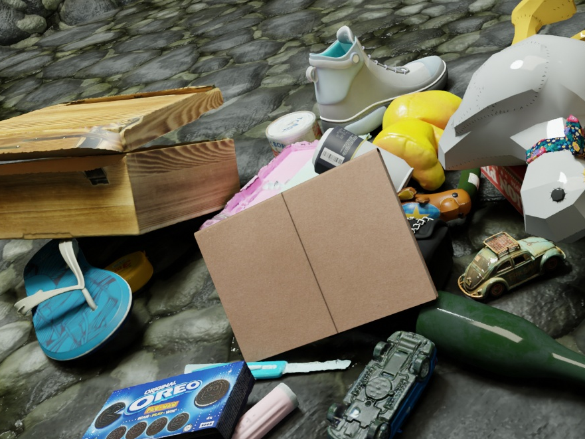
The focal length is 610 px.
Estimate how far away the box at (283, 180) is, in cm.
82.5
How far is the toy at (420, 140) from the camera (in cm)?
84.1
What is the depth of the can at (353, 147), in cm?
74.7
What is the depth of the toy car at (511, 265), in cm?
61.2
